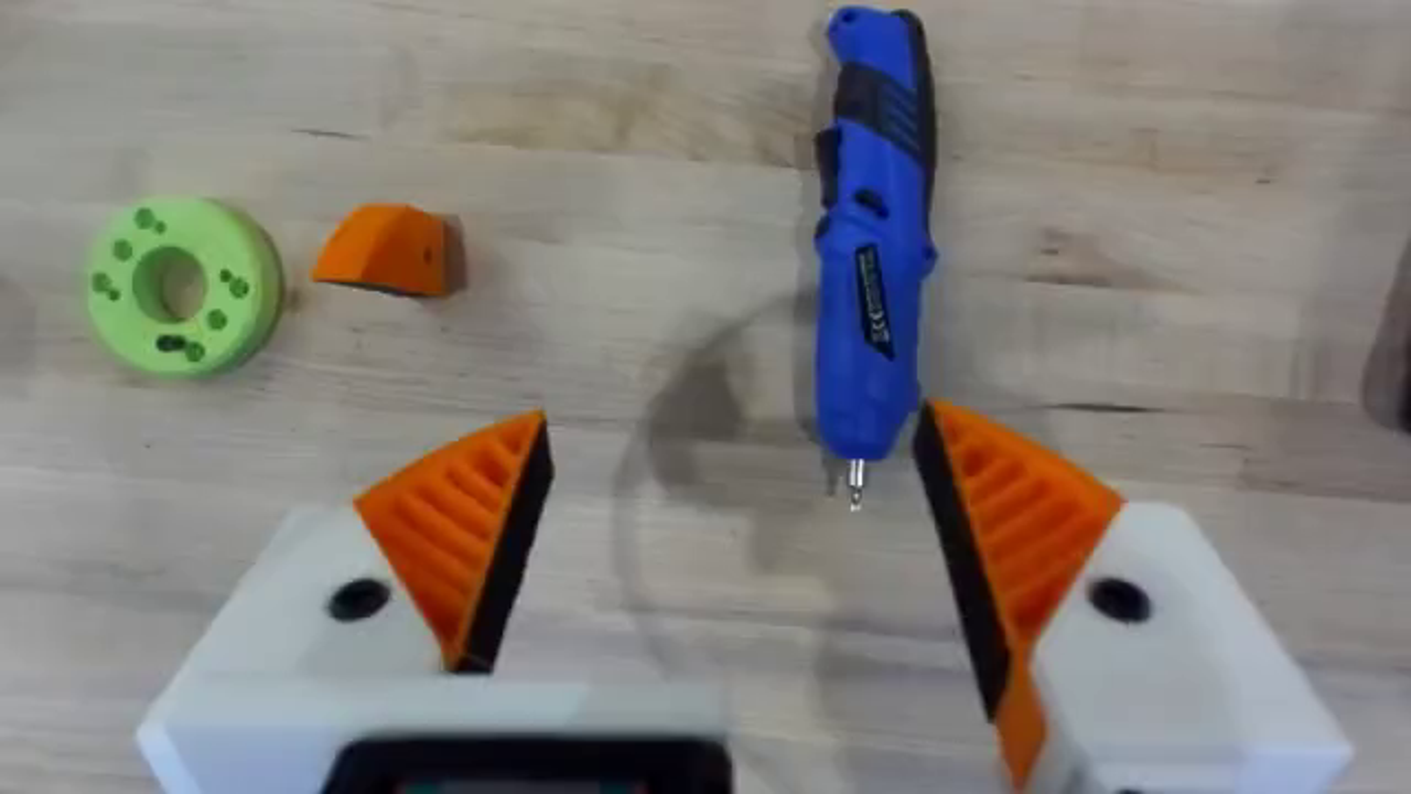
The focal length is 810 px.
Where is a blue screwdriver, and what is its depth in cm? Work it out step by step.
Position in the image: (867, 243)
Opposite edges: (819, 256), (935, 256)
Apparent size = 935 - 819 = 116 px
Physical size ~ 5.3 cm
Depth = focal length * physical size / apparent size = 810 * 5.3 / 116 = 37.0 cm
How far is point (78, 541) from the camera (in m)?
0.42
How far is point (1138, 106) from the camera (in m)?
0.39
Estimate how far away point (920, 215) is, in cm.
36.1
